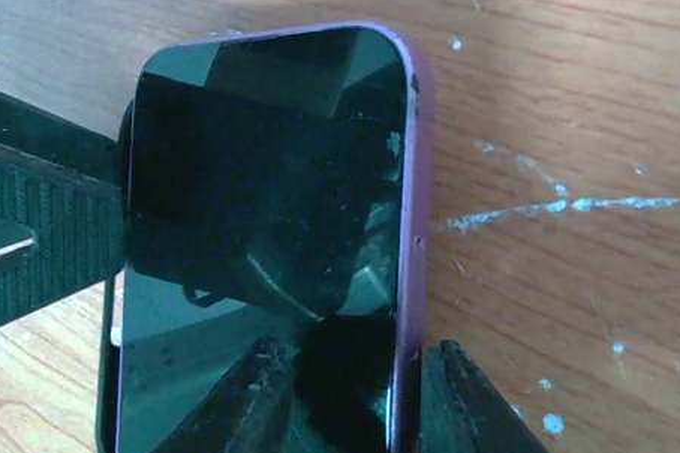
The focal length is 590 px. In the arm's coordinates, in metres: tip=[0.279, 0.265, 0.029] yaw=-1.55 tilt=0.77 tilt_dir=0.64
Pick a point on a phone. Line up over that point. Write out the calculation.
Phone: at (279, 186)
Going straight down, the gripper lands at: (359, 360)
Offset right in the picture: about -0.014 m
Offset up in the picture: about 0.029 m
Picture right, in the arm's axes = (cos(yaw), sin(yaw)) = (cos(-1.55), sin(-1.55)) = (0.021, -1.000)
Picture up, in the arm's axes = (-sin(yaw), cos(yaw)) = (1.000, 0.021)
Move = offset right * picture right + offset up * picture up = -0.014 * (0.021, -1.000) + 0.029 * (1.000, 0.021) = (0.029, 0.015) m
Target = tip + move = (0.279, 0.265) + (0.029, 0.015) = (0.308, 0.280) m
Distance to move = sqrt(0.029^2 + 0.015^2) = 0.033 m
Lined up before the move (within 0.02 m)? 0.033 >= 0.02, so no
